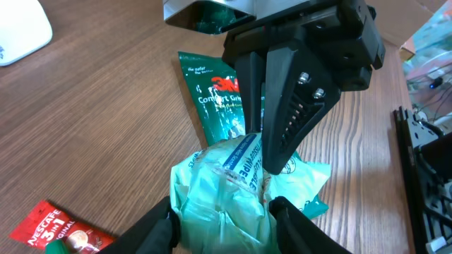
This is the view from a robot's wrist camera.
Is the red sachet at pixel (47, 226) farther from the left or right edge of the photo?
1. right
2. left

1. right

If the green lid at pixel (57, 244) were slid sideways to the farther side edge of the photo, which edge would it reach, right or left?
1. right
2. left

1. right

